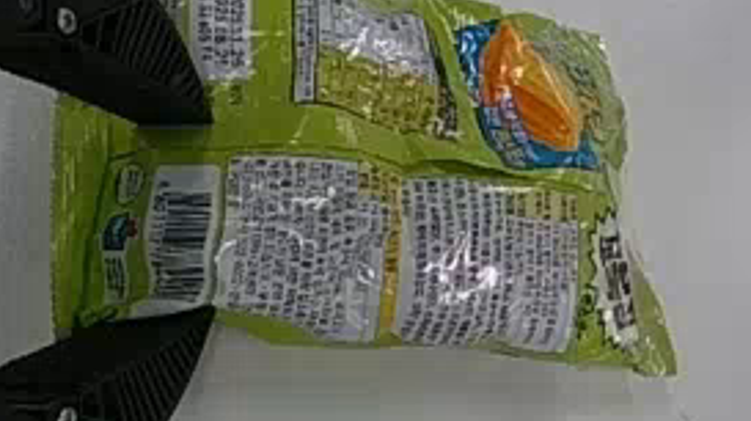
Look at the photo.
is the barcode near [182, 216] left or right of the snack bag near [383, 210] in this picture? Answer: left
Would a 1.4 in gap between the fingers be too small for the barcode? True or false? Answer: false
